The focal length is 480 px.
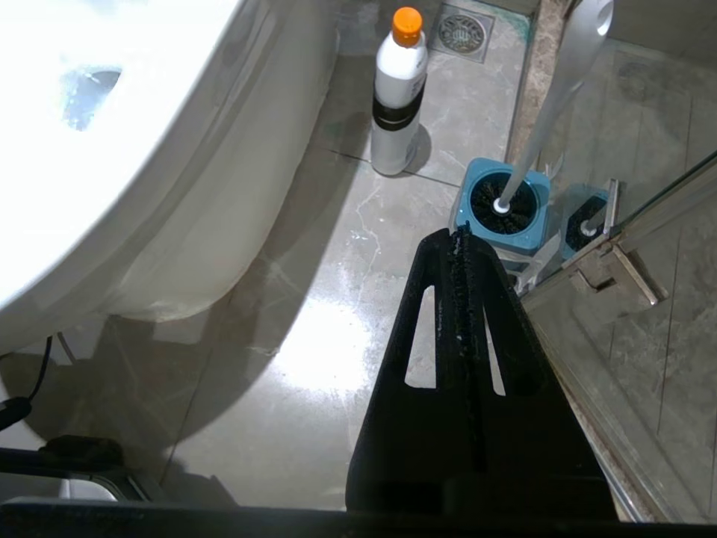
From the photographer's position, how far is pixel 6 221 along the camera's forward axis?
0.287m

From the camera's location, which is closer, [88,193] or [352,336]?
[88,193]

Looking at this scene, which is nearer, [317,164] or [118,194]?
[118,194]

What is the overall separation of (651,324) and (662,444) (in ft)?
0.514

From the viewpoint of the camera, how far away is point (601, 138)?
0.712 meters

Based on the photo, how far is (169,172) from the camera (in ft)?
1.087

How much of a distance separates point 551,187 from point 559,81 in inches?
8.70

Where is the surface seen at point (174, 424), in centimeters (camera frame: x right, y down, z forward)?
(-23.2, 19.6, 63.3)

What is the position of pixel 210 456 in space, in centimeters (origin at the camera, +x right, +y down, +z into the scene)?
(-18.3, 23.5, 62.1)

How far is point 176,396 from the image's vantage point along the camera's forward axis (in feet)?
2.107

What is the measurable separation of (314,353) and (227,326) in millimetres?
121

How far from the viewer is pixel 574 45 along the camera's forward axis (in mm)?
314

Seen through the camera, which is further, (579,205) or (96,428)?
(96,428)

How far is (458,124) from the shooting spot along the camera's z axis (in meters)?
0.744

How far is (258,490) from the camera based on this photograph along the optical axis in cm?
60.8

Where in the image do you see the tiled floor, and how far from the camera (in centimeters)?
(314, 351), 65.3 centimeters

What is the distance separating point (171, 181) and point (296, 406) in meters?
0.381

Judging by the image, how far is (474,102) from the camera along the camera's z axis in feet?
2.477
